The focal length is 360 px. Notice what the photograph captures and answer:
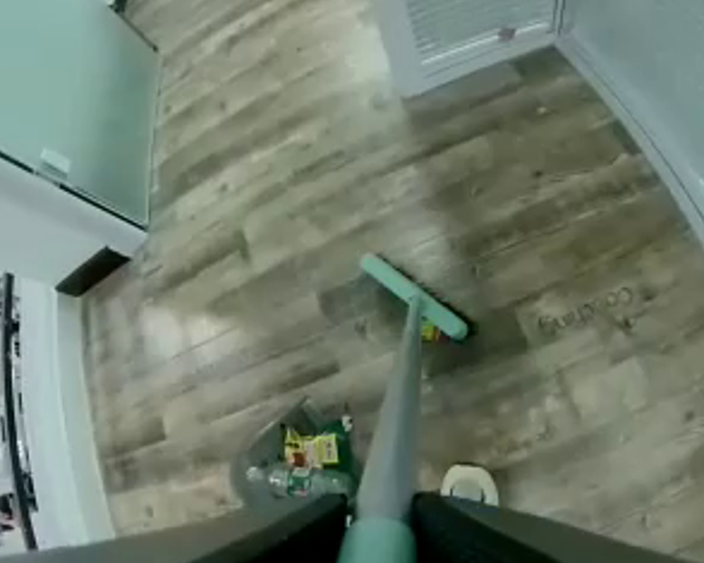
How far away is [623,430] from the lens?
0.534m

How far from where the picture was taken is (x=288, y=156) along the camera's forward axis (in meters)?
0.983

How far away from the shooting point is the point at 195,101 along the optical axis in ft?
4.029

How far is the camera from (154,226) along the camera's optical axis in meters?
1.098

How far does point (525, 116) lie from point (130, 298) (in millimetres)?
1211

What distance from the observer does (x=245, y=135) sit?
1.073 metres

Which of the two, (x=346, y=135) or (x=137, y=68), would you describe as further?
(x=137, y=68)

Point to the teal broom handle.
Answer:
(389,415)

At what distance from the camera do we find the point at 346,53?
3.437ft

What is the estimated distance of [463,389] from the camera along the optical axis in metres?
0.661

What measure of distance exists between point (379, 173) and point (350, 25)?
628mm

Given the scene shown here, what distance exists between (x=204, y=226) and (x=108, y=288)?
0.431m

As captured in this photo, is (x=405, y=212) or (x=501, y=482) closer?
(x=501, y=482)

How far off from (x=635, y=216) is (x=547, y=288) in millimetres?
263

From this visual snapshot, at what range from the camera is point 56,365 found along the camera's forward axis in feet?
3.201

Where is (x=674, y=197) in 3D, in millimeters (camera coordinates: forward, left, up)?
(621, -695, 205)

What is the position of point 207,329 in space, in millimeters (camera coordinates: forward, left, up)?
(908, 376, -118)

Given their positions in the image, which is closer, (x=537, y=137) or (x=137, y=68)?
(x=537, y=137)
